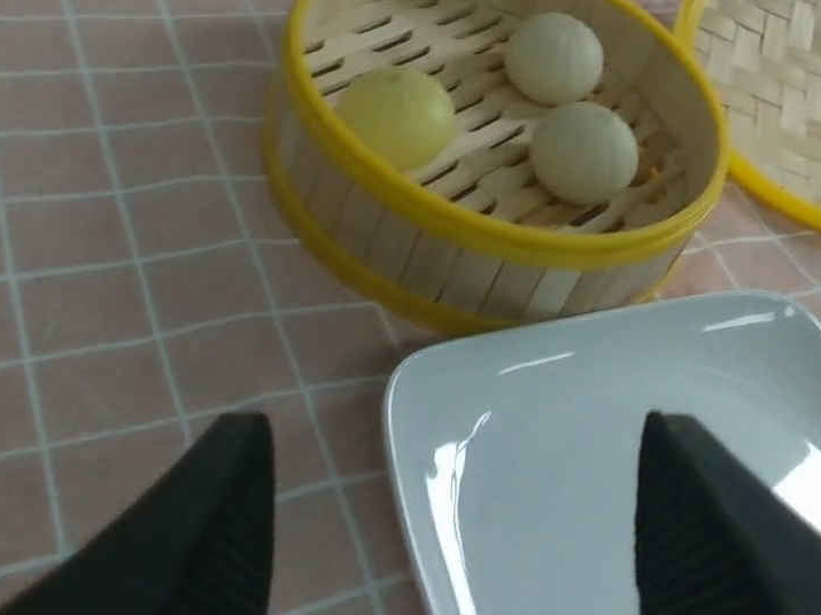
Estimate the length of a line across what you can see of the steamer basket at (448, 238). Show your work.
Actual size ≈ 19.5 cm
Edges: (284, 49), (691, 236)
Size in the image = √((691 - 284)² + (236 - 49)²) = 448 px
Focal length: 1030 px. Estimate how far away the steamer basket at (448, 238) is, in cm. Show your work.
Distance from the camera = focal length · actual size / size in the image = 1030 · 19.5 / 448 = 44.8 cm
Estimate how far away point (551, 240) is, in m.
0.416
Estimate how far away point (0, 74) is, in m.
0.478
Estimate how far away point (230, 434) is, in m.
0.108
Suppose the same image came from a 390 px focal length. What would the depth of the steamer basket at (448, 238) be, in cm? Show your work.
Distance from the camera = focal length · actual size / size in the image = 390 · 19.5 / 448 = 17.0 cm
